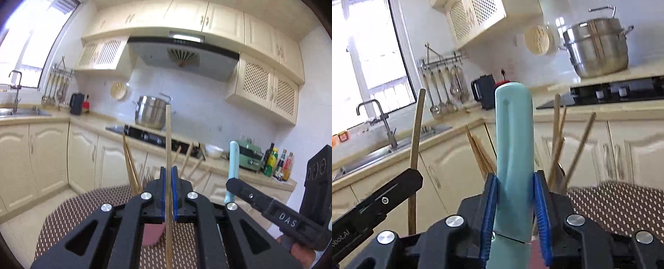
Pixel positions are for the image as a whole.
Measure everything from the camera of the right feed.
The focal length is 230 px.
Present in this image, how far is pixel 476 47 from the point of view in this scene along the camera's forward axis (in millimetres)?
1912

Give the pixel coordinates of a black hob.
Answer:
(634, 89)

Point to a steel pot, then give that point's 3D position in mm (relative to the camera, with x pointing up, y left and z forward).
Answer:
(598, 48), at (352, -414, 820)

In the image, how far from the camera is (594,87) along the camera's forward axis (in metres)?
0.90

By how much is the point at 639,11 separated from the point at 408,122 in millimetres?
1709

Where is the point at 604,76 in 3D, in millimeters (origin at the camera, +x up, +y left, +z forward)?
(241, -440, 846)

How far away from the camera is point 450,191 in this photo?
1251 millimetres

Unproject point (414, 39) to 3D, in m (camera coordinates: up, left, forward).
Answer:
(0.762, 0.691, 1.646)

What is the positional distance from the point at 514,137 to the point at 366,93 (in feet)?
5.88

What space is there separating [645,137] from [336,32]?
2.13m

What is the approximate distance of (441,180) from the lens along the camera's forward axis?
1224 millimetres

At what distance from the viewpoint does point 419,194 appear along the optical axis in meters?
1.16

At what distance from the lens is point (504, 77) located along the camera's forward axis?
197.7cm

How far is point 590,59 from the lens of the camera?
2.821 feet

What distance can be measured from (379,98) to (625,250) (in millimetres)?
1892

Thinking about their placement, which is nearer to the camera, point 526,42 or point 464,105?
point 526,42

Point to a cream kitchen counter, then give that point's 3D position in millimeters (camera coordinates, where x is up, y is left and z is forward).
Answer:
(661, 104), at (80, -467, 524)

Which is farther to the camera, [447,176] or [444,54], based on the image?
[444,54]

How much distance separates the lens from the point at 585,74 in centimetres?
91.5

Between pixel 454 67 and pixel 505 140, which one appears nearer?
pixel 505 140

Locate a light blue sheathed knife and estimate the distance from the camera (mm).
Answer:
[513, 173], 113 mm

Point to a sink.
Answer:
(384, 151)
